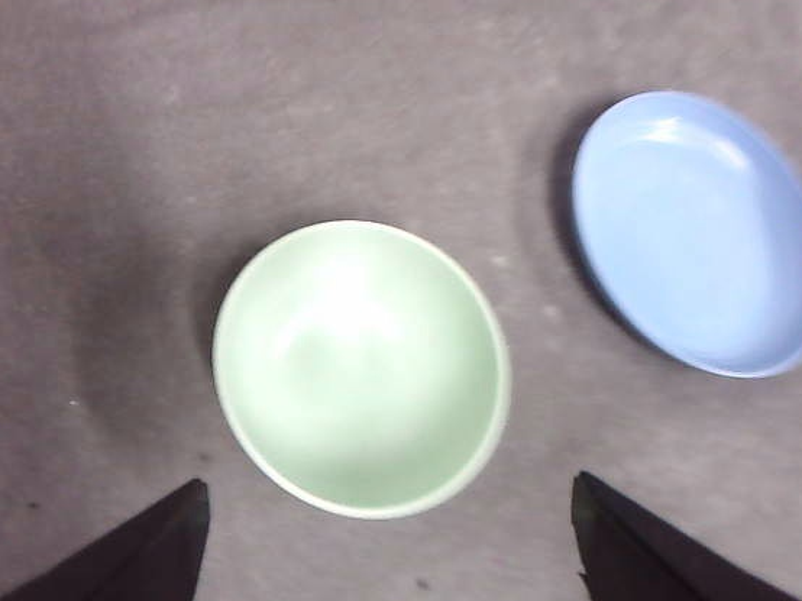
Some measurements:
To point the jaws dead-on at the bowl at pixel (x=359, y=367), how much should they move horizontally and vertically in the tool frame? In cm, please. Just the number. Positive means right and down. -1.8, +6.4
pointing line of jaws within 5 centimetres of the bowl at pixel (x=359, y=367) no
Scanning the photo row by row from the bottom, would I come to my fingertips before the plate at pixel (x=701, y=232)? yes
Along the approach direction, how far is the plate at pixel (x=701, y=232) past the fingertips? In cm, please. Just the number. 34.1
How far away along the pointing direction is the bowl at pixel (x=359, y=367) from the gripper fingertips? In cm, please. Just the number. 21.2
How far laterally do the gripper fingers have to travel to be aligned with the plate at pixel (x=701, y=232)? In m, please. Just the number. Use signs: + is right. +0.209
